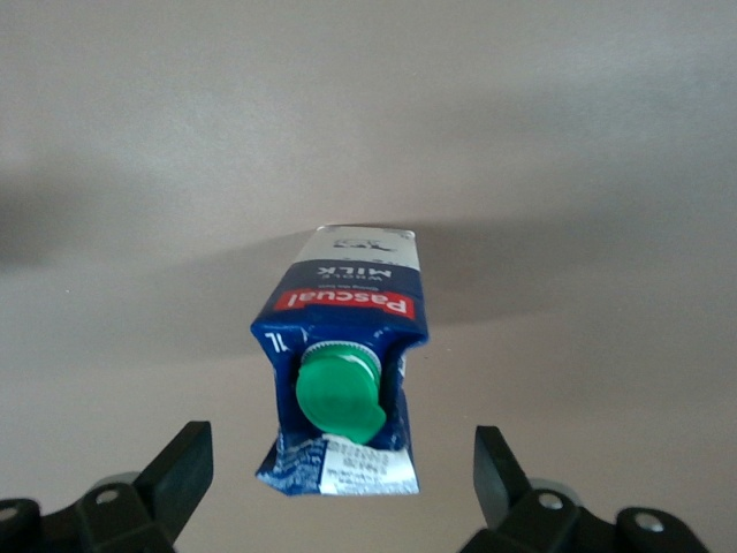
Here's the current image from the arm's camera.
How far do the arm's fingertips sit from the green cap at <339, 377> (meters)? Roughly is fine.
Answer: 0.03 m
